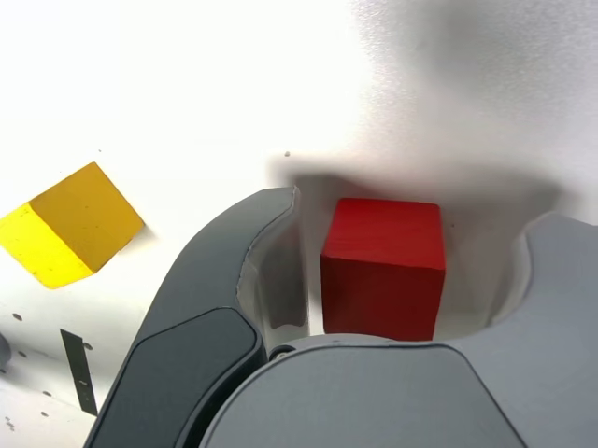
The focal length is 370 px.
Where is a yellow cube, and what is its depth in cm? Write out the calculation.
Position in the image: (65, 233)
Edges: (44, 192), (97, 270)
Span in the image = sqrt((97 - 44)^2 + (270 - 192)^2) = 94 px
Actual span: about 4.0 cm
Depth = focal length * actual span / span in the image = 370 * 4.0 / 94 = 15.7 cm
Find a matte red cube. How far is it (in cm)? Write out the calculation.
Position in the image: (383, 252)
Edges: (321, 265), (444, 273)
Span in the image = sqrt((444 - 321)^2 + (273 - 265)^2) = 123 px
Actual span: about 3.9 cm
Depth = focal length * actual span / span in the image = 370 * 3.9 / 123 = 11.7 cm
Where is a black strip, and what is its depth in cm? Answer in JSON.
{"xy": [73, 343], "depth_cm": 29.6}
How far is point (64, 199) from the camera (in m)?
0.160
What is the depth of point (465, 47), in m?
0.111
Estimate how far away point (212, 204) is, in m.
0.173
